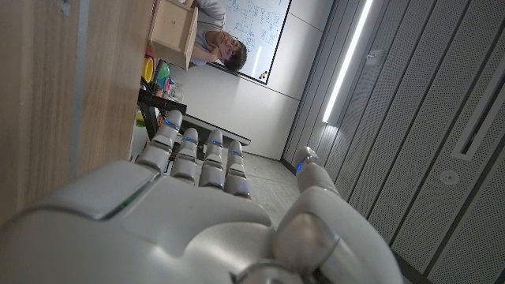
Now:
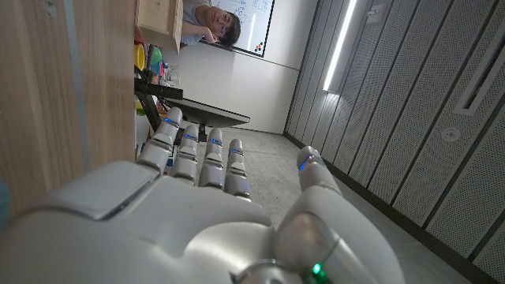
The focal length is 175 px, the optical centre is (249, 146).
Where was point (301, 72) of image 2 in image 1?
[301, 102]
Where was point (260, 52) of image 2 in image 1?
[264, 80]
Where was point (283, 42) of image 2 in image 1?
[286, 74]
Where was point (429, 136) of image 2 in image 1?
[428, 177]
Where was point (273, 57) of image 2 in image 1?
[276, 86]
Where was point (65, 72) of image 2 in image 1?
[66, 71]
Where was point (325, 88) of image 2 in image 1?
[324, 120]
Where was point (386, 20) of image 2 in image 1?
[383, 63]
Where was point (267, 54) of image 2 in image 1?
[270, 82]
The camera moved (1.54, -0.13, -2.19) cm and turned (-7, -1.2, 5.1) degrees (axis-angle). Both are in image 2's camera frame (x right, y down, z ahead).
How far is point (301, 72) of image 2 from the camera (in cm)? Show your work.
Match in image 1: (301, 102)
Lens distortion: small, but non-square pixels can throw off triangulation
Depth ≈ 237.5 cm
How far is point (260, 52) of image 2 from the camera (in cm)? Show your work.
Match in image 1: (264, 80)
Lens distortion: small, but non-square pixels can throw off triangulation
Depth ≈ 200.0 cm
